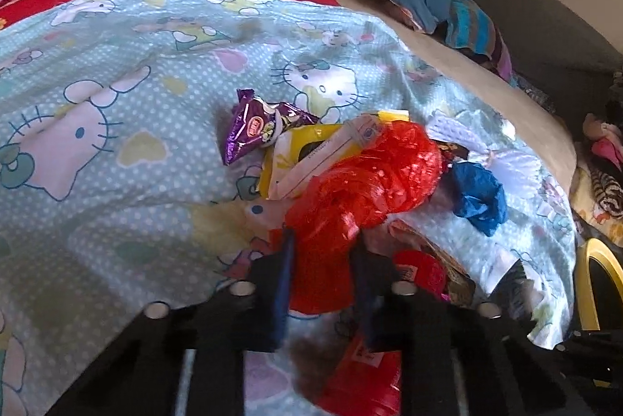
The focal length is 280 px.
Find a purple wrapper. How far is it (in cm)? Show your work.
Location: (256, 126)
Endpoints: (247, 89), (272, 143)
Apparent span = √((272 − 247)² + (143 − 89)²) = 60 px
Actual span ≈ 4.1 cm
Depth = focal length × actual span / apparent span = 280 × 4.1 / 60 = 19.1 cm
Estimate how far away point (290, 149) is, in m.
0.180
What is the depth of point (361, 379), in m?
0.084
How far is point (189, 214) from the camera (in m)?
0.134
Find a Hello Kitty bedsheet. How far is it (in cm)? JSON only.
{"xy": [95, 200], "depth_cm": 12.0}
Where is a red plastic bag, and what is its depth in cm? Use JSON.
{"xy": [391, 177], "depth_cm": 13.6}
